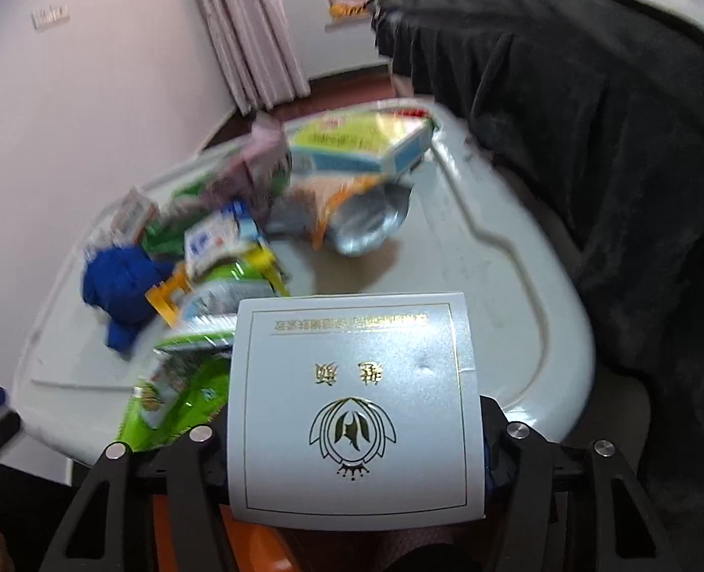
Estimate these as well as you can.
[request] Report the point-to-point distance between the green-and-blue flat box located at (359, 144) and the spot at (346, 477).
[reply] approximately 26.0 cm
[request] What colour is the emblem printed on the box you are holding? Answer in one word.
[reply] Gold
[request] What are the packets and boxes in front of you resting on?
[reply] They are resting on a pale table with rounded corners.
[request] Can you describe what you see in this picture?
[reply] A gripper holds a white box with a printed emblem over a pale table with assorted packets, a crumpled blue item and another box, with dark draped fabric to the right.
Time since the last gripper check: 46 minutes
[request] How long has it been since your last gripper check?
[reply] It has been 46 minutes since my last gripper check.
